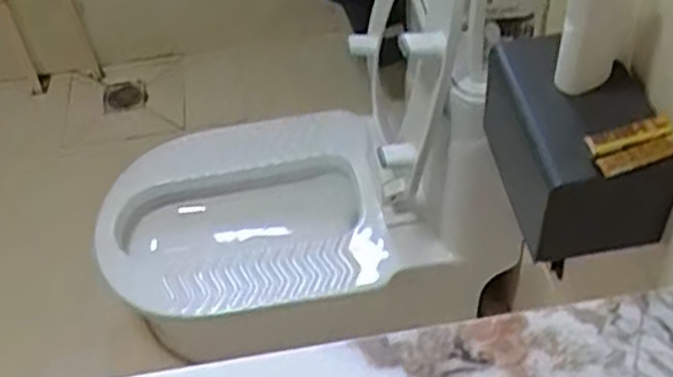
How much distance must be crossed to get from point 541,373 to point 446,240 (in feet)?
2.469

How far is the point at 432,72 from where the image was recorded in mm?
997

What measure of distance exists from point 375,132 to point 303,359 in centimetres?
86.0

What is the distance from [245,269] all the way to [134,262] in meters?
0.210

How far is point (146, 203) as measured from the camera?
4.569 feet

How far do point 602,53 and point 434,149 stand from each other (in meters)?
0.400

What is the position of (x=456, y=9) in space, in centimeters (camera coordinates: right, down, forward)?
(14.9, -22.3, 95.7)

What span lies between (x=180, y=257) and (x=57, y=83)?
2.763 feet

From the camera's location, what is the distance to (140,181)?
135.7 cm

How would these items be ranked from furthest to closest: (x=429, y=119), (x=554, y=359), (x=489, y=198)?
(x=489, y=198) > (x=429, y=119) > (x=554, y=359)

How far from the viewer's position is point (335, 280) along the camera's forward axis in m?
1.255

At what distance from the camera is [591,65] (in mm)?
704

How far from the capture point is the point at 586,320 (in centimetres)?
49.6

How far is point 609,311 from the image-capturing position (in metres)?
0.496

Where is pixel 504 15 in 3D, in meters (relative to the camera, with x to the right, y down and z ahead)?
(0.202, -0.209, 0.929)

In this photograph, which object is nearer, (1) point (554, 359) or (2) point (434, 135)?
(1) point (554, 359)

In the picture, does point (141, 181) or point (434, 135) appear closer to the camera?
point (434, 135)

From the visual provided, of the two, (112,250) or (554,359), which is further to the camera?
(112,250)

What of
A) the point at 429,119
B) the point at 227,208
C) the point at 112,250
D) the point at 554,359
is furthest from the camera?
the point at 227,208

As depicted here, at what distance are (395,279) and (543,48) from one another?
0.619 m

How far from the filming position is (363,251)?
1.278 meters

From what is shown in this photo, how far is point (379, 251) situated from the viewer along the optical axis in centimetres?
128.4

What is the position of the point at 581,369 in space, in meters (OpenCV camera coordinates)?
(0.150, 0.111, 0.472)
